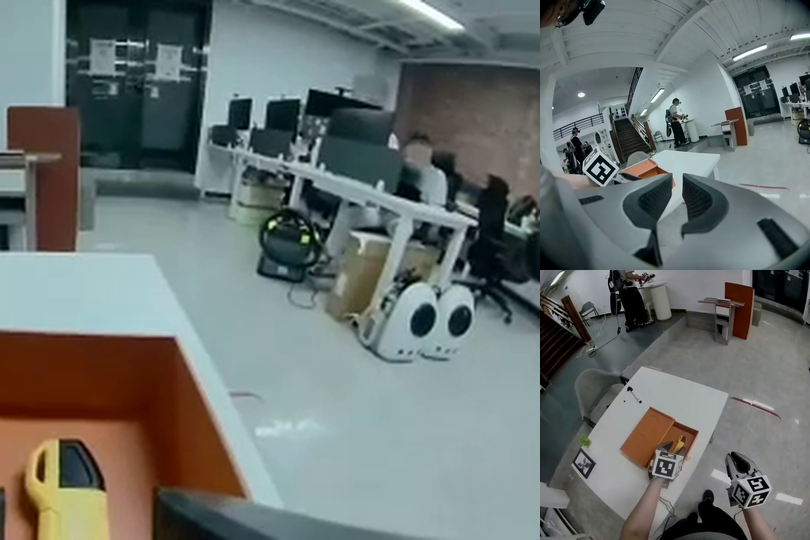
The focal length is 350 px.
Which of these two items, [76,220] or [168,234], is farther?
[168,234]

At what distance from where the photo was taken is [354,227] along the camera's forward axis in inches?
122.98

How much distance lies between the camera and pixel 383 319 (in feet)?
6.929

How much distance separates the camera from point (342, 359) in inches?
78.30

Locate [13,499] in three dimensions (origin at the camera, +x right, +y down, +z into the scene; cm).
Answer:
(-10.2, 10.4, 10.8)

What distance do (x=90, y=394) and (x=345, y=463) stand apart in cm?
136.5

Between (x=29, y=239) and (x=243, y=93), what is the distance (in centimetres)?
390.6

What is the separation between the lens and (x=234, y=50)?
15.021 ft

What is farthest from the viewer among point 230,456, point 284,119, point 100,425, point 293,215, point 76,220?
point 284,119

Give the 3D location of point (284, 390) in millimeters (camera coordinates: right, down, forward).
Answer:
(83, 516, 1598)

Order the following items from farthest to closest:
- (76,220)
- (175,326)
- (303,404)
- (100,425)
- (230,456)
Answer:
(76,220) → (303,404) → (175,326) → (100,425) → (230,456)

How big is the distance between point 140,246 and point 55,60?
1521 mm

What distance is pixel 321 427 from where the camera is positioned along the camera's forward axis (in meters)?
1.446

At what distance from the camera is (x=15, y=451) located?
0.129 meters

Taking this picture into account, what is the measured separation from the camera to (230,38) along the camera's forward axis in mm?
4502

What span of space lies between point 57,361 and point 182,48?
5231 millimetres

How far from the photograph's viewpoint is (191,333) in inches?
11.99

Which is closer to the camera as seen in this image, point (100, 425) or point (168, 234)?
point (100, 425)

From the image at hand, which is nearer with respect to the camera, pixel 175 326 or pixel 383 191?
pixel 175 326

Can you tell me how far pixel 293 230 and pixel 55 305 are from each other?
2.486 m

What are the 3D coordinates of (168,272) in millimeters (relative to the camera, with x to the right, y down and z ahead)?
(-673, 9, 2420)

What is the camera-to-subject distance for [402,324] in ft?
6.711

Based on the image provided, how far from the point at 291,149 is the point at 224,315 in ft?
5.874
